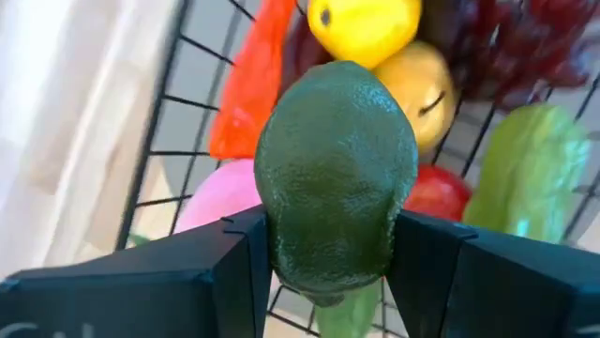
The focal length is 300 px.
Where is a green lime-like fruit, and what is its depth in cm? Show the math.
Pixel: (336, 159)
Opposite edges: (297, 289), (364, 69)
Apparent size = √((364 - 297)² + (289 - 69)²) = 230 px
Physical size ≈ 7.1 cm
Depth = focal length · physical size / apparent size = 300 · 7.1 / 230 = 9.3 cm
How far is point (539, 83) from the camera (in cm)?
16.8
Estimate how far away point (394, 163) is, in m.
0.088
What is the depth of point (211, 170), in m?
0.272
